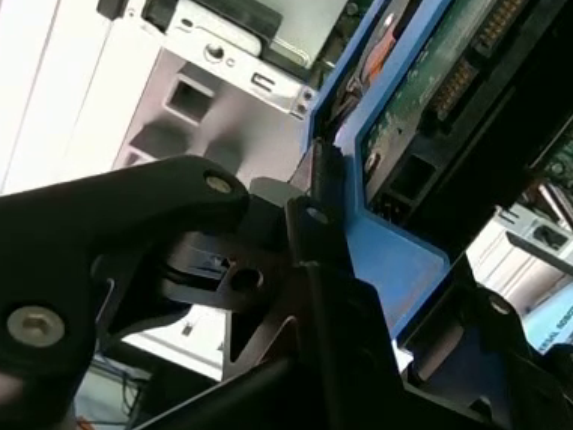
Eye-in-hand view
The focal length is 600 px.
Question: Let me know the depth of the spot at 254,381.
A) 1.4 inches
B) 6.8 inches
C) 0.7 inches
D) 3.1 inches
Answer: D) 3.1 inches

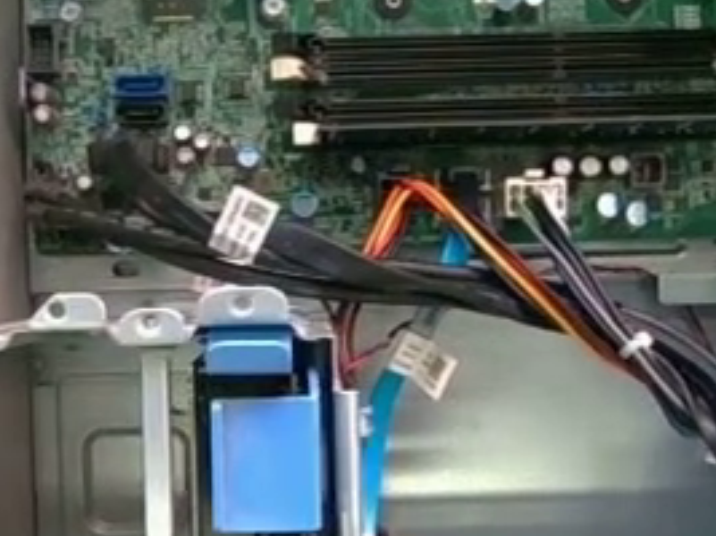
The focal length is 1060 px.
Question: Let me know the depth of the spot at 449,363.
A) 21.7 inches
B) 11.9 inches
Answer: B) 11.9 inches

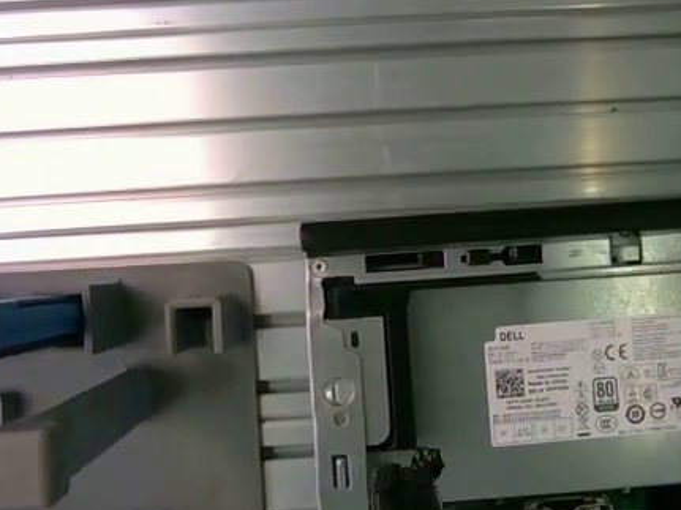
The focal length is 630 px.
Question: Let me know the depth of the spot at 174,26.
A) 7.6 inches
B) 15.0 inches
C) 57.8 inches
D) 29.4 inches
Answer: B) 15.0 inches

